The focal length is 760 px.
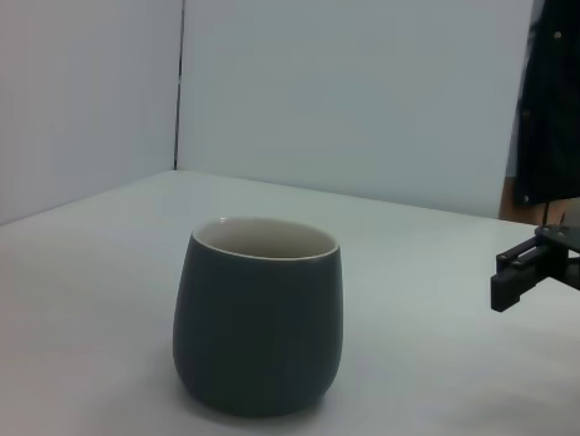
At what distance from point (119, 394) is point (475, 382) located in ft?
0.689

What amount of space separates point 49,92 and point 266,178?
32.4 cm

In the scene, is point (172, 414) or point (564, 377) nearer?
point (172, 414)

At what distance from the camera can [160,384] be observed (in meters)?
0.427

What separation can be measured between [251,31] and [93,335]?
1.725ft

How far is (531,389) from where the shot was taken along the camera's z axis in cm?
46.8

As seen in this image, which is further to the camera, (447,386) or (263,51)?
(263,51)

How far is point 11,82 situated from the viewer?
648 mm

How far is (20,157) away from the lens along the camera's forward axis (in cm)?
68.2

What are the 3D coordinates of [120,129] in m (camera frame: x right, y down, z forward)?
(-0.188, -0.098, 0.838)

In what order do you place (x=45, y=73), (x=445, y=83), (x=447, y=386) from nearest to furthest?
(x=447, y=386) < (x=45, y=73) < (x=445, y=83)

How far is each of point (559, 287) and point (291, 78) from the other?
40.4 cm

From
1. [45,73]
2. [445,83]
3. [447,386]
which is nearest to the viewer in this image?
[447,386]

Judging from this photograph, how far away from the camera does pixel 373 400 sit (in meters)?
0.433

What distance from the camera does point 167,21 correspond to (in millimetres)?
887

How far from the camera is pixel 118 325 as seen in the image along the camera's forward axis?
50.0 cm

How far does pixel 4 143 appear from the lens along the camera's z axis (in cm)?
65.7

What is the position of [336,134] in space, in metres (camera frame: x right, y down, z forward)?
(0.055, -0.099, 0.910)

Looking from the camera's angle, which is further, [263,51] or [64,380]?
[263,51]

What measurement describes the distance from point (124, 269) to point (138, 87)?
0.318m

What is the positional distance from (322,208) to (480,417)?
1.479ft

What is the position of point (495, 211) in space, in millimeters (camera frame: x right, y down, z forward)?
(231, -8, 879)

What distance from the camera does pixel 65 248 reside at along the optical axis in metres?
0.641
